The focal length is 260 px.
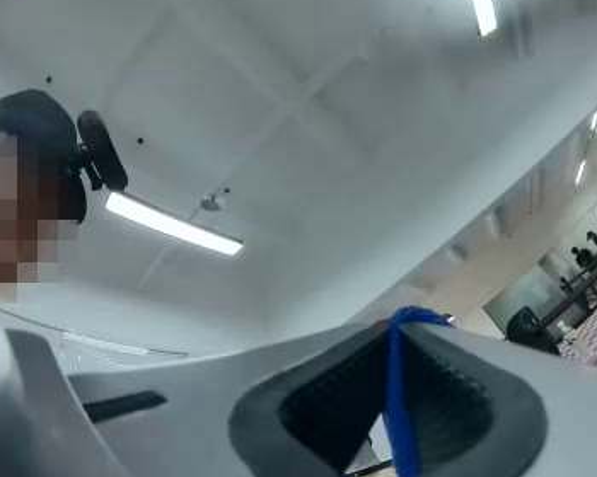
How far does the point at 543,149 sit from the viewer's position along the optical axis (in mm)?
1660

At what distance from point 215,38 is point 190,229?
1.60 m

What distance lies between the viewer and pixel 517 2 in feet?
4.61

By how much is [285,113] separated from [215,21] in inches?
42.13

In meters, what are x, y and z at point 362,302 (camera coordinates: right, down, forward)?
(0.665, 0.717, 2.790)

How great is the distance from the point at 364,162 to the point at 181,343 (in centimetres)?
308.5

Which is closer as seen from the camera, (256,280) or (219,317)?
(219,317)

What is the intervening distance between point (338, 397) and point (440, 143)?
3.24 meters

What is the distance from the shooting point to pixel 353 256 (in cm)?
307.2

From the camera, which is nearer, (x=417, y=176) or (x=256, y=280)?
(x=417, y=176)

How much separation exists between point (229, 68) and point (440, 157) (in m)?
2.43

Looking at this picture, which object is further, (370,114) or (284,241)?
(284,241)

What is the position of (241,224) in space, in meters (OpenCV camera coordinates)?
(-0.711, -0.170, 3.368)

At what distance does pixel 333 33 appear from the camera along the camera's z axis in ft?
6.46

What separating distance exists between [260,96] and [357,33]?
1130mm

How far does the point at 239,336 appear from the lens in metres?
3.55

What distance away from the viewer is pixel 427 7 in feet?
5.67

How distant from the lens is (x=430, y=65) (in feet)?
7.32

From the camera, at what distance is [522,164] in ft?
5.93

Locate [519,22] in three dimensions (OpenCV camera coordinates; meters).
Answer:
(2.386, -2.577, 1.583)

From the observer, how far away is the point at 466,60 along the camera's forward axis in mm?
2163
